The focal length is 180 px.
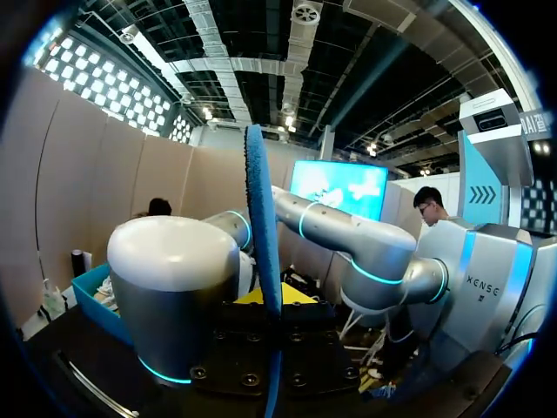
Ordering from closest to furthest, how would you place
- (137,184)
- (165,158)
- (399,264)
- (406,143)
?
(399,264)
(137,184)
(165,158)
(406,143)

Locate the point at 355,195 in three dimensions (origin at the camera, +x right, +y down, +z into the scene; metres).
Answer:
(0.739, -0.166, 1.620)

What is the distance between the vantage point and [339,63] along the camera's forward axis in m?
3.163

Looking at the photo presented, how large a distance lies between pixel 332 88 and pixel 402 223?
14.316 feet

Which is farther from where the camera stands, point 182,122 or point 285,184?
point 182,122

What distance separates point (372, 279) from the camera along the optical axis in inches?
11.28

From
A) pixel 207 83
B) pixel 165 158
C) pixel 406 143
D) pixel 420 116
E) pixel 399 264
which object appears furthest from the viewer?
pixel 406 143

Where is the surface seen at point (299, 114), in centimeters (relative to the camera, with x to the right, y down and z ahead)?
(86.2, -372.2, 621.6)

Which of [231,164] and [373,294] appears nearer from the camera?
[373,294]

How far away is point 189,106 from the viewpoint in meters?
6.099

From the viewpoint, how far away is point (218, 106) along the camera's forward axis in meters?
6.206

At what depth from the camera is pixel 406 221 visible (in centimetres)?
217.2

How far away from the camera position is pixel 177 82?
4004 millimetres

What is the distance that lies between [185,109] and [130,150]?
20.002ft

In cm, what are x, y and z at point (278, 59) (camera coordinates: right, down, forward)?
(2.4, -338.7, 302.1)

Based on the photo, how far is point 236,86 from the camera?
4.283 m

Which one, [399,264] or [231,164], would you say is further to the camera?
[231,164]

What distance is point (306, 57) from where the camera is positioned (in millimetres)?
2744

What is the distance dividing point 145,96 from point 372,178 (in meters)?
6.608

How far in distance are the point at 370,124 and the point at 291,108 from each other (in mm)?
2739

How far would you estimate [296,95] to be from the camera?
4355mm

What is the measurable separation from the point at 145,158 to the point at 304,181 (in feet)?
6.981

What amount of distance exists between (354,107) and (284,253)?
4.646 meters
